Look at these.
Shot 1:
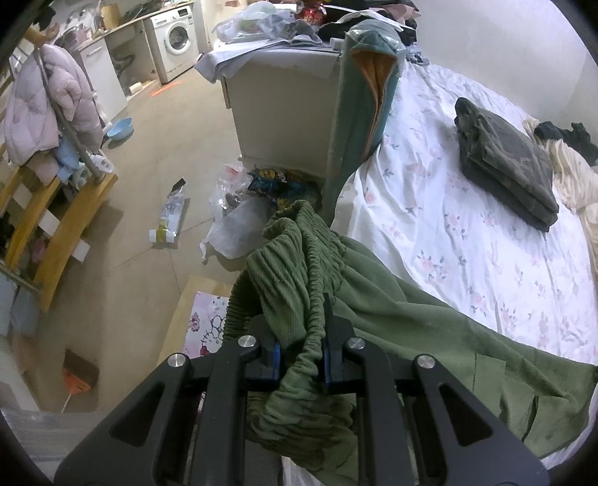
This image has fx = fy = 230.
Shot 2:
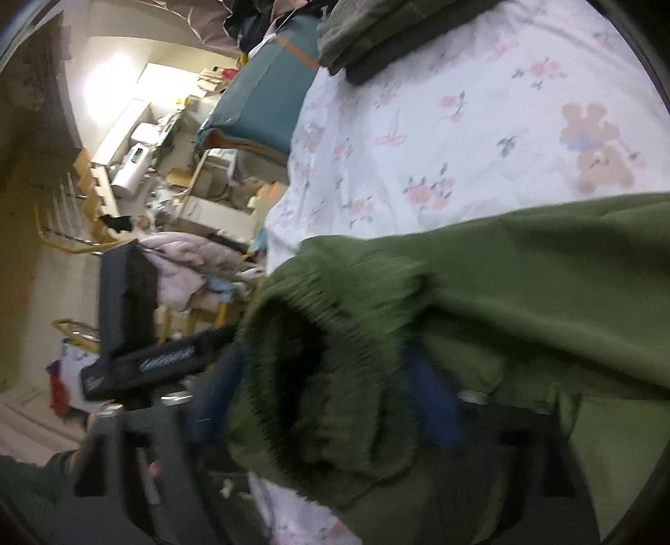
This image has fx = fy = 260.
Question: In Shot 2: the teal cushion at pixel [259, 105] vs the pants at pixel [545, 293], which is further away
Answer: the teal cushion

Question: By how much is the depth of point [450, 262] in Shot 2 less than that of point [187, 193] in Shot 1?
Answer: 78.7 cm

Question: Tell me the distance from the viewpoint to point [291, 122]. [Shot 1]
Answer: approximately 59.8 cm

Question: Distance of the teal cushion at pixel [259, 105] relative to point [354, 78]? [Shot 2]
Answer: approximately 23.9 cm

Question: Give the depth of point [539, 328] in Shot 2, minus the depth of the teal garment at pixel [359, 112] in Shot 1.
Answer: -23.9 cm

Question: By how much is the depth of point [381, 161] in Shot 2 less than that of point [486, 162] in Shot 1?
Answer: 5.0 cm

